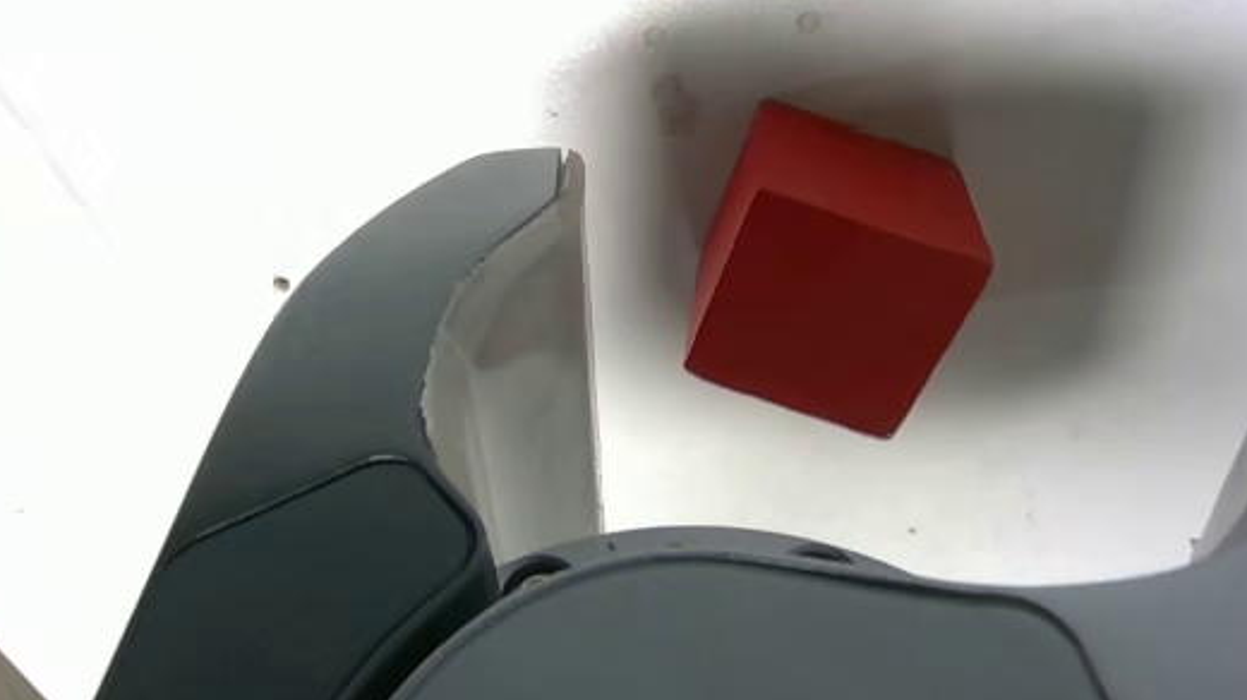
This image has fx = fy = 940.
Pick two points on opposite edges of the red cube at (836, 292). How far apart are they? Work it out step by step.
Physical size ≈ 5.2 cm
Edge pixels: (797, 408), (887, 142)
Size in pixels = √((887 - 797)² + (408 - 142)²) = 281 px
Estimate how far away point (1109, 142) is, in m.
0.172
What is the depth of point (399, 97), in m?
0.195
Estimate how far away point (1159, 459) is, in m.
0.204
